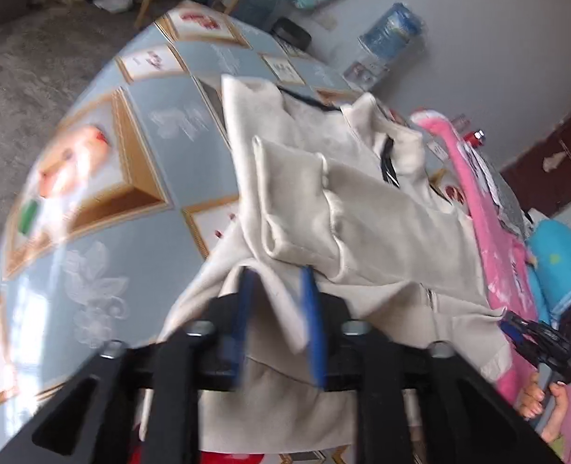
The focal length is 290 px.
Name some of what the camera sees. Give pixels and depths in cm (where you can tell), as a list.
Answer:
- large water bottle [389,33]
- bed [164,127]: 18.8 cm
- jacket [375,230]: 26.1 cm

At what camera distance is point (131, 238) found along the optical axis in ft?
0.468

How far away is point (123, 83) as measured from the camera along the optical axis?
0.617 ft

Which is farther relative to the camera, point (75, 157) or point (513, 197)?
point (513, 197)

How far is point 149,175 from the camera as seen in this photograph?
6.51 inches

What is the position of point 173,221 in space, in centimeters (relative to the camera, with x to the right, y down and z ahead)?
(-6.7, -0.5, 16.3)

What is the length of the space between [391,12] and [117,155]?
1.862 metres

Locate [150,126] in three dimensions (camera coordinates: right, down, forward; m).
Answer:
(-0.098, -0.074, 0.181)

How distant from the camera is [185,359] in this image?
68mm

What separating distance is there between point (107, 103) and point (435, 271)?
1.210ft

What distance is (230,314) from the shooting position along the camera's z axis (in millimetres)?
92

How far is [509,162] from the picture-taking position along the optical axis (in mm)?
2374

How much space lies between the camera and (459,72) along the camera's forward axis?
1.671 metres

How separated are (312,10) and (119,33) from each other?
48.24 inches

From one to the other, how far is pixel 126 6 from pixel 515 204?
6.371 ft

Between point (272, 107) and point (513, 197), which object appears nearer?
point (272, 107)

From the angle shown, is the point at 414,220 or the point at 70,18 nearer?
the point at 414,220

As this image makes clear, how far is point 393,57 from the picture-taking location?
151.0 cm
